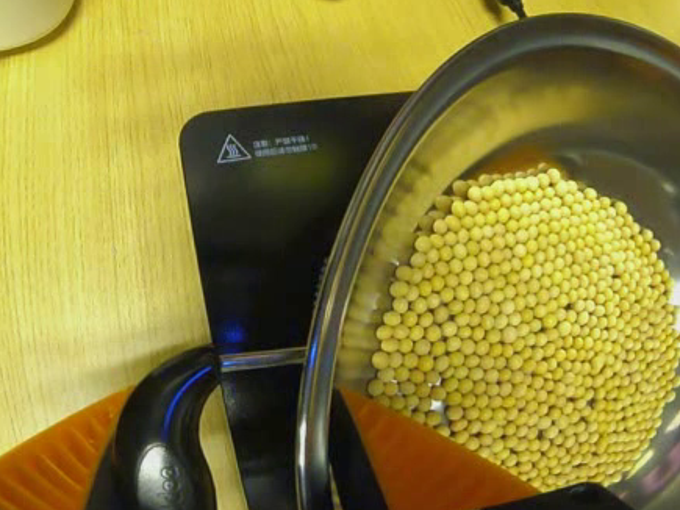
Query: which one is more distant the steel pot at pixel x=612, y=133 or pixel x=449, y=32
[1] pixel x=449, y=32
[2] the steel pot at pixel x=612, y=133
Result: [1] pixel x=449, y=32
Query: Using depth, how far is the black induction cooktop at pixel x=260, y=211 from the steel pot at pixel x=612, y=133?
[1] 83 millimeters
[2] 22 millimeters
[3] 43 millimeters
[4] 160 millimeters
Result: [4] 160 millimeters
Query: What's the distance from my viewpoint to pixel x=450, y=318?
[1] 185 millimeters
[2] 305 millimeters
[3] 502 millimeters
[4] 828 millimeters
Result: [1] 185 millimeters
